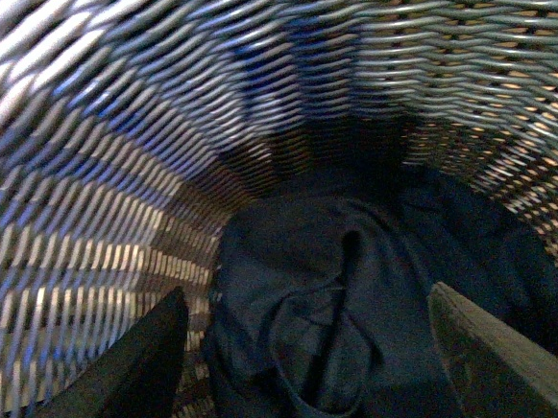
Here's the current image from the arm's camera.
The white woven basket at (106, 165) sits 0.198 metres from the camera.
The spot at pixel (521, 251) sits 0.269 metres from the camera.
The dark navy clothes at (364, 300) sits 0.240 metres from the camera.
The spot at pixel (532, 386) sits 0.069 metres from the camera.
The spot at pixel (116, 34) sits 0.142 metres from the camera.
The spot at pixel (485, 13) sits 0.170 metres from the camera.
